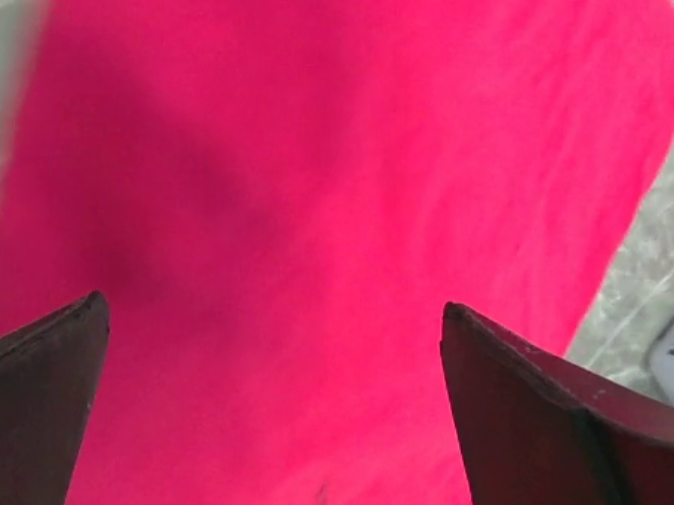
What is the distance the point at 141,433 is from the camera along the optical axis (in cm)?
28.4

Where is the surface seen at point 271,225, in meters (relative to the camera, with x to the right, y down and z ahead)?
(-0.032, -0.013, 0.284)

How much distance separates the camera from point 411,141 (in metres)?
0.316

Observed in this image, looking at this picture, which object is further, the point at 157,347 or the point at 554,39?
the point at 554,39

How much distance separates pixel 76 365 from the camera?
0.408 ft

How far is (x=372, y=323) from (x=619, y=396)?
258 millimetres

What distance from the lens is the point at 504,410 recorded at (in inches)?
4.19

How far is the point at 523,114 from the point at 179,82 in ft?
0.710

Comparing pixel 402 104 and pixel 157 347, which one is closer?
pixel 157 347

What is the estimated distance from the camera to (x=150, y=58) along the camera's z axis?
22.4cm

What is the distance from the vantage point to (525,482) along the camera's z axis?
0.321 feet

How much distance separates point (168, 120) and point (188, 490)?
0.200m

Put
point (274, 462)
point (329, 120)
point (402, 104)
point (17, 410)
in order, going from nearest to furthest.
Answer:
1. point (17, 410)
2. point (329, 120)
3. point (402, 104)
4. point (274, 462)

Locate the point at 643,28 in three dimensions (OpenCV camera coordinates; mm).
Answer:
(200, -146, 389)

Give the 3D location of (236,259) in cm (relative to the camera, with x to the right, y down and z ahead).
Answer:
(-4.9, 0.4, 28.0)

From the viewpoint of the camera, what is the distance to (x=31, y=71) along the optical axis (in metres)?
0.206

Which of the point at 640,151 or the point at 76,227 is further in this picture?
the point at 640,151

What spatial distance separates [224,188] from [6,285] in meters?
0.100

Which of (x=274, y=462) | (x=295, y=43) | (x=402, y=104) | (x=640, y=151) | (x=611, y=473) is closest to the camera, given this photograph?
(x=611, y=473)

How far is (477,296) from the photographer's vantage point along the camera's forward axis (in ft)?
1.297

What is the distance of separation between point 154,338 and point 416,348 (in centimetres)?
17.4

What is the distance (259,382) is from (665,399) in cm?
48.7

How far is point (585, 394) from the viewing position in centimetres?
9.0
